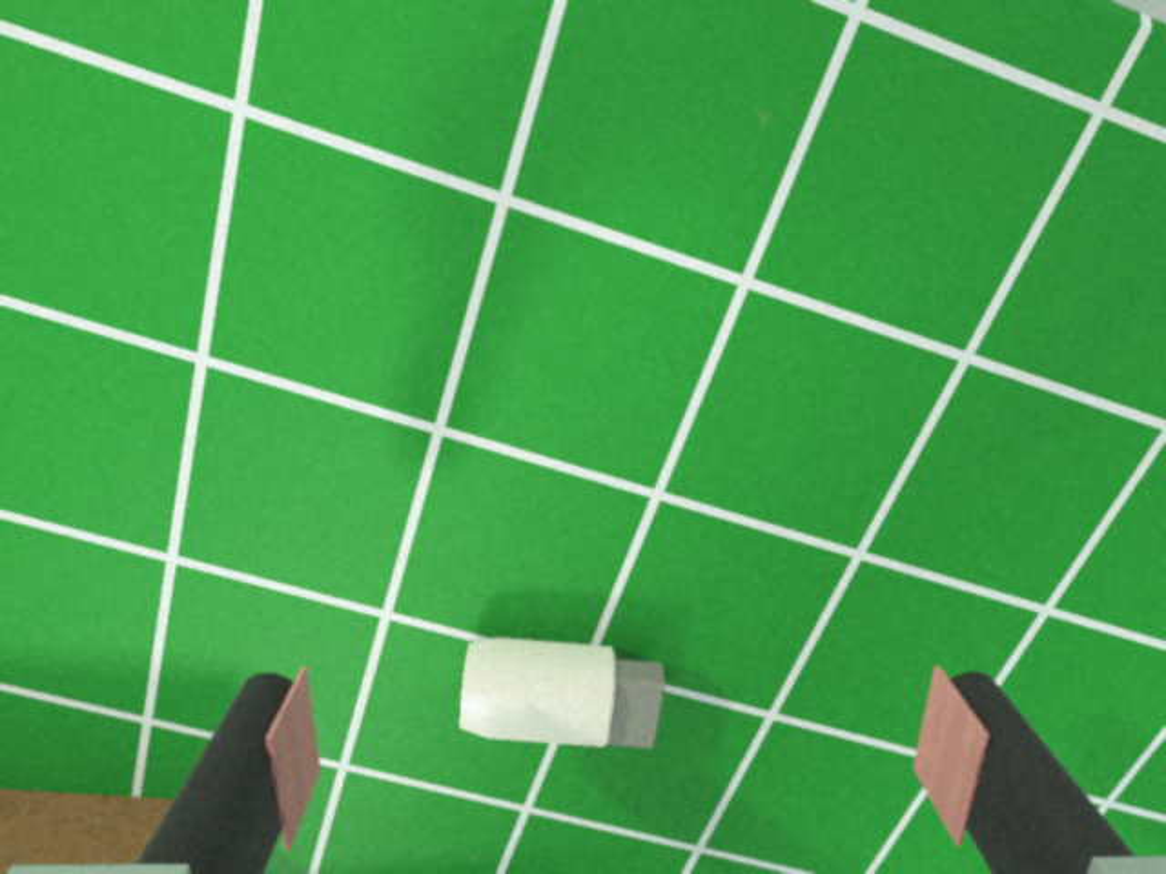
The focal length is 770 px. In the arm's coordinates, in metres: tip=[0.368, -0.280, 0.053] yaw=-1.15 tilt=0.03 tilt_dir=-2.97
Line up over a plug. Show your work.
Plug: pixel (560, 694)
Spot straight below the gripper: (610, 584)
Error right in the picture ≈ -0.010 m
Error up in the picture ≈ -0.016 m
Picture right, in the arm's axes = (cos(yaw), sin(yaw)) = (cos(-1.15), sin(-1.15)) = (0.408, -0.913)
Picture up, in the arm's axes = (-sin(yaw), cos(yaw)) = (0.913, 0.408)
Move = error right · picture right + error up · picture up = -0.010 · (0.408, -0.913) + (-0.016) · (0.913, 0.408) = (-0.019, 0.003) m
Target = tip + move = (0.368, -0.280) + (-0.019, 0.003) = (0.349, -0.277) m
Distance to move = √((-0.019)² + 0.003²) = 0.019 m
Already lined up (within 0.02 m)? 0.019 < 0.02, so yes
